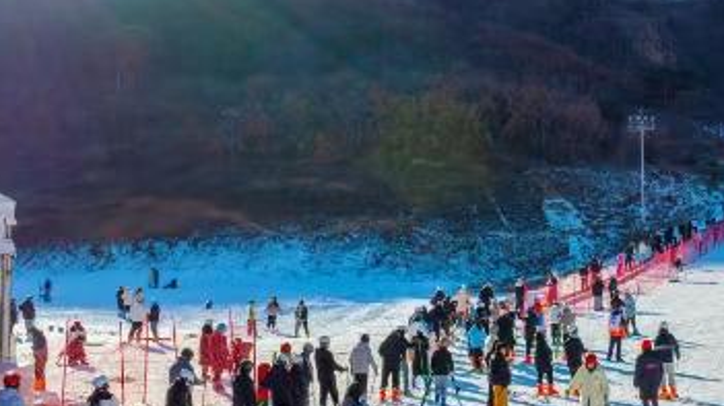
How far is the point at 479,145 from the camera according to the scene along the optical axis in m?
55.4

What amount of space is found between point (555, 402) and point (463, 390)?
6.56 feet

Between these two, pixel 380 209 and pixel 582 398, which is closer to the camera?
pixel 582 398

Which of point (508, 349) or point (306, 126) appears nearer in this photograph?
point (508, 349)

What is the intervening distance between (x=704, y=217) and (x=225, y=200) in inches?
858

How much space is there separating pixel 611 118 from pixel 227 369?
2149 inches

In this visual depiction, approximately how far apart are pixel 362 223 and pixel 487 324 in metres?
22.9

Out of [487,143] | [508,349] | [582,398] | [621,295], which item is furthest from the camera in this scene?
[487,143]

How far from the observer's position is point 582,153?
57.7 metres

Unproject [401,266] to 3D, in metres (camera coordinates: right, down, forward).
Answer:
(1.51, 2.43, 40.84)

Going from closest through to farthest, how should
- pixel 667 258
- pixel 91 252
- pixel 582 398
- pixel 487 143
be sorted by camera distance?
pixel 582 398 < pixel 667 258 < pixel 91 252 < pixel 487 143

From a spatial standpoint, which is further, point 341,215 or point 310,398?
point 341,215

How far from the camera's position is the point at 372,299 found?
3487 cm

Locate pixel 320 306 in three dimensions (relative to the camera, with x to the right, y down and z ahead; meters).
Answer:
(-1.23, 3.20, 33.61)

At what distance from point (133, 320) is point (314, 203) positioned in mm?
21534

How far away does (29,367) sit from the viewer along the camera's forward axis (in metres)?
16.7

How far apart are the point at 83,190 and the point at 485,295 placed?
3424 cm

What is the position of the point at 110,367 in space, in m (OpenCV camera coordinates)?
(-5.07, 3.38, 22.76)

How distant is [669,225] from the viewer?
45627 mm

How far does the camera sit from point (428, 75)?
78.9 metres

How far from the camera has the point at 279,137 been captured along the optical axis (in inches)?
2285

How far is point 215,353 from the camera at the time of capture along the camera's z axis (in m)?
18.9

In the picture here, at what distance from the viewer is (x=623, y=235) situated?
4495cm
